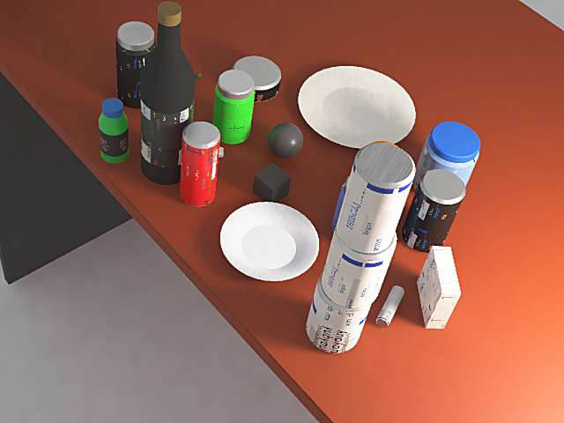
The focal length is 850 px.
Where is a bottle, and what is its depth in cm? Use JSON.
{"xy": [114, 131], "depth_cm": 126.6}
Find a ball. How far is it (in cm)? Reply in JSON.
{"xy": [285, 140], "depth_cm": 132.6}
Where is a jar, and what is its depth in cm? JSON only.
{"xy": [233, 106], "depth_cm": 130.3}
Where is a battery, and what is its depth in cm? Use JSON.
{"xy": [389, 307], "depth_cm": 118.7}
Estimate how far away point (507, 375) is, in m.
1.160
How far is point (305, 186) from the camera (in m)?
1.336
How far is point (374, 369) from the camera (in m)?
1.141
